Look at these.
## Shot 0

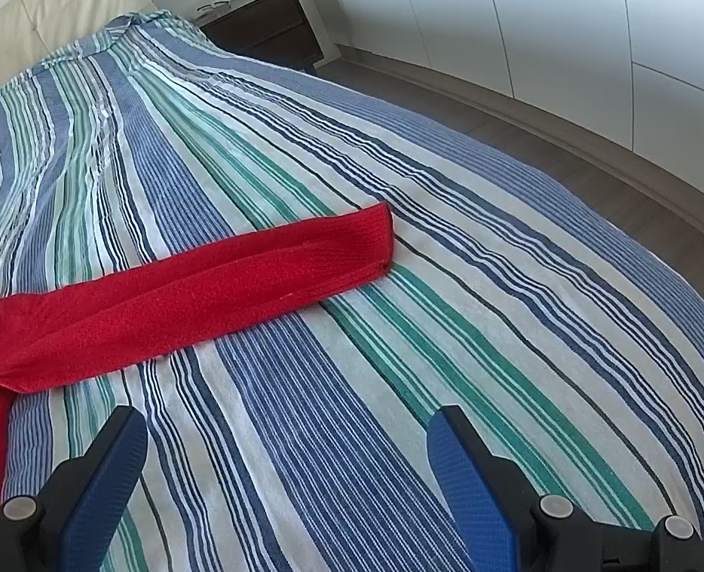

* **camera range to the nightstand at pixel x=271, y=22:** 1478 mm.
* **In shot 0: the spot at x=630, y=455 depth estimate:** 164 mm.
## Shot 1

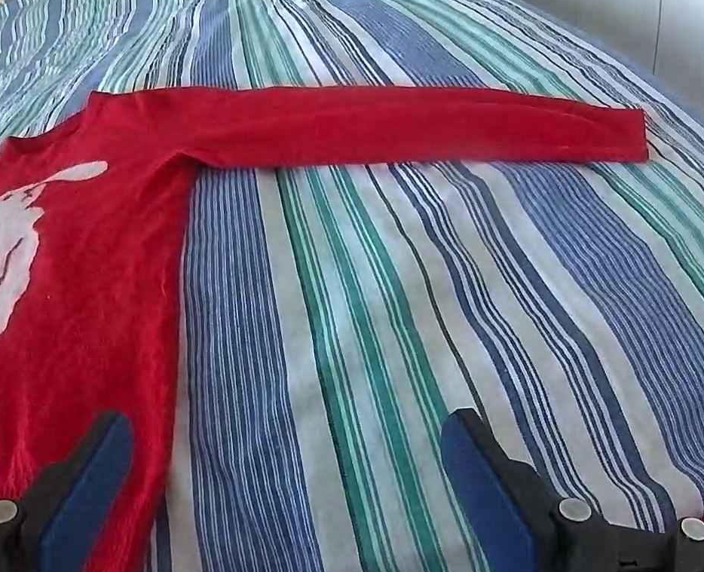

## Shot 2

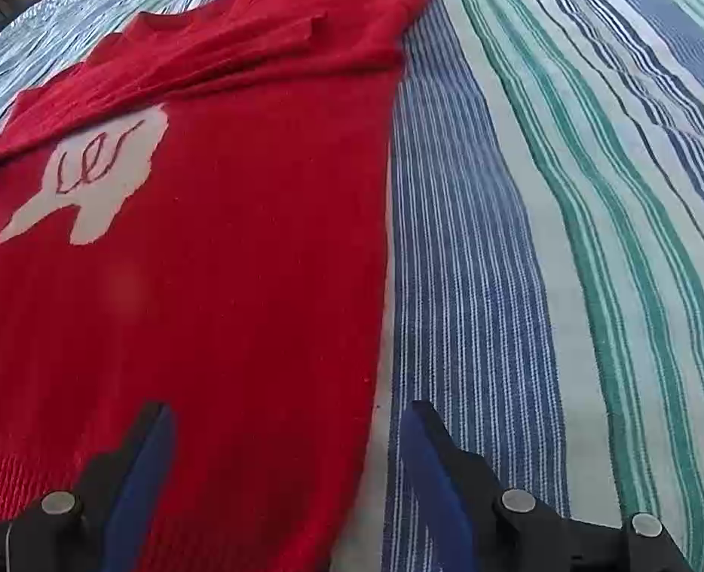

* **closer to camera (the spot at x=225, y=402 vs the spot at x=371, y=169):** The spot at x=225, y=402.
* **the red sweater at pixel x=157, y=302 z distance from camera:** 159 mm.
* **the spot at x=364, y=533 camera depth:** 112 mm.
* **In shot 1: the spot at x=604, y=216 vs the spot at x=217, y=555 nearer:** The spot at x=217, y=555.
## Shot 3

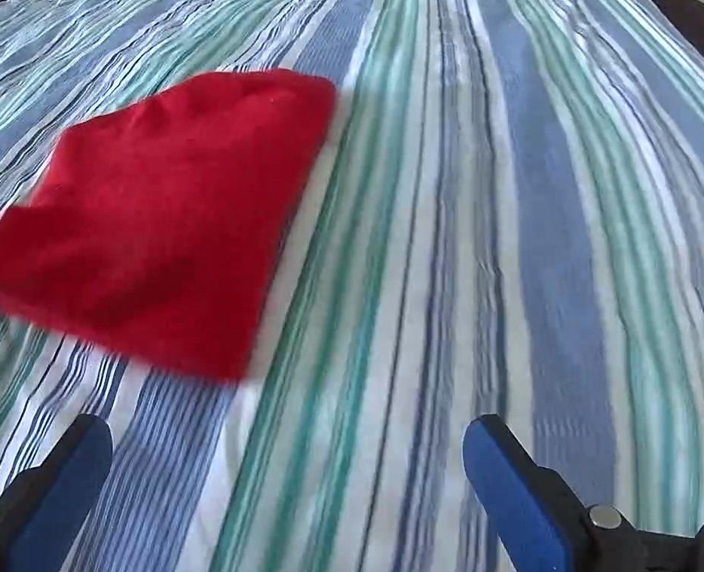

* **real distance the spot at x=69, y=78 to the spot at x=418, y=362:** 514 mm.
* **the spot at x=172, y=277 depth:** 231 mm.
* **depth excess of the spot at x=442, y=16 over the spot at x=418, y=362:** 274 mm.
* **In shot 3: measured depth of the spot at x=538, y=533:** 74 mm.
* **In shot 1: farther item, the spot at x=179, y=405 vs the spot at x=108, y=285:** The spot at x=108, y=285.
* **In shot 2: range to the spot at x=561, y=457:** 114 mm.
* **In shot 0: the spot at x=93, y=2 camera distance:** 1245 mm.
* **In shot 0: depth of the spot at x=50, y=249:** 456 mm.
